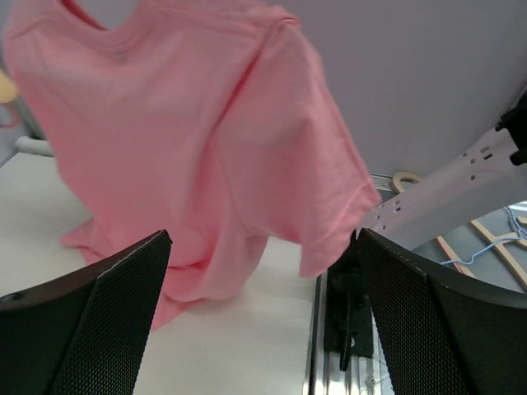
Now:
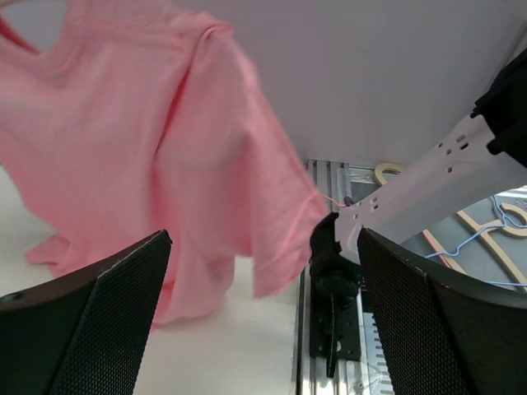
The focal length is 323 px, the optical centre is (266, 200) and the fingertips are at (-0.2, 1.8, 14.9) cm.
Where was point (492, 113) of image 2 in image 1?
[516, 128]
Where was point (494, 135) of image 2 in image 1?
[517, 147]
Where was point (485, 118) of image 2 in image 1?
[509, 131]
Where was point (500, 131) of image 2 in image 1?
[523, 144]
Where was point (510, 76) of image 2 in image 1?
out of view
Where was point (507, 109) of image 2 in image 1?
out of view
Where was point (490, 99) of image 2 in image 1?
[515, 115]
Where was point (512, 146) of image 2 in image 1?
out of view
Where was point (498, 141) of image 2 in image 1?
[521, 154]
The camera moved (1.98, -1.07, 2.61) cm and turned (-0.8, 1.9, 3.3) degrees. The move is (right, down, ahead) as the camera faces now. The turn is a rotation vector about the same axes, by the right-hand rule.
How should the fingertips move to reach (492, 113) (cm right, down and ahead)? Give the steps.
In image 1: (516, 128)
Lens distortion: small
Without the rotation = (516, 128) rotated by (0.8, -1.9, -3.3) degrees = (496, 111)
Parallax in x = 496 − 492 = 4 px, too small to triangulate
Estimated depth ≈ 26.9 cm
Right of the camera ≈ 19.1 cm
Down from the camera ≈ -7.3 cm
Offset = (right, down, depth) − fingertips = (19.1, -7.3, 26.9) − (-0.2, 1.8, 14.9) = (19.3, -9.1, 12.0) cm
Between the fingers? no
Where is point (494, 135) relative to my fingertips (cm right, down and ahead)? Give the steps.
In image 1: (517, 147)
Lens distortion: small
Without the rotation = (517, 147) rotated by (0.8, -1.9, -3.3) degrees = (497, 130)
Parallax in y = 130 − 135 = -5 px, too small to triangulate
Estimated depth ≈ 25.4 cm
Right of the camera ≈ 18.2 cm
Down from the camera ≈ -5.2 cm
Offset = (right, down, depth) − fingertips = (18.2, -5.2, 25.4) − (-0.2, 1.8, 14.9) = (18.4, -7.0, 10.5) cm
Between the fingers? no
